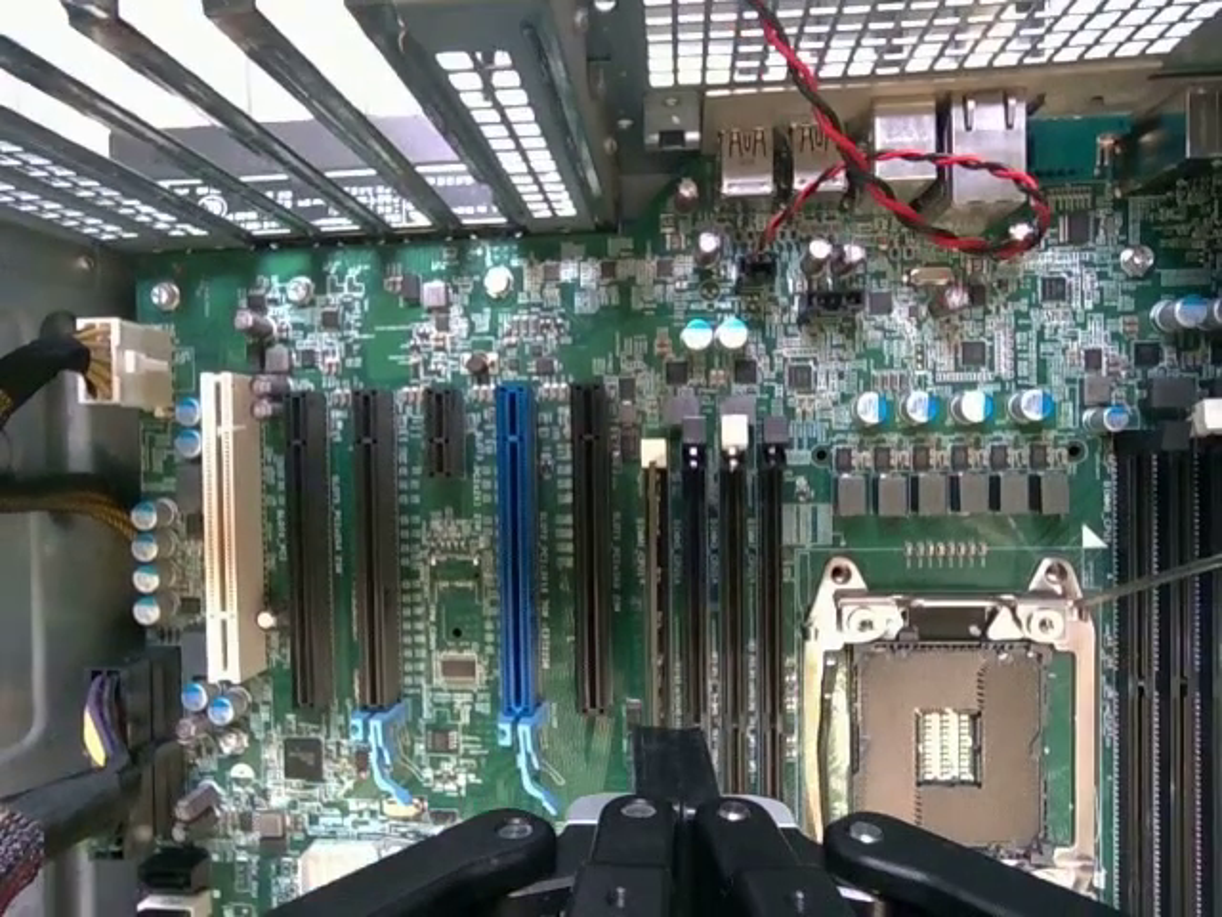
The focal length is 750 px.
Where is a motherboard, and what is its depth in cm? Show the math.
Pixel: (516, 501)
Edges: (146, 526), (1198, 510)
Apparent span = √((1198 - 146)² + (526 - 510)²) = 1052 px
True span ≈ 28.7 cm
Depth = focal length · true span / apparent span = 750 · 28.7 / 1052 = 20.5 cm
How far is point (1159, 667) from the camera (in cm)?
19.7
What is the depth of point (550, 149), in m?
0.155
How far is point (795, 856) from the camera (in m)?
0.088
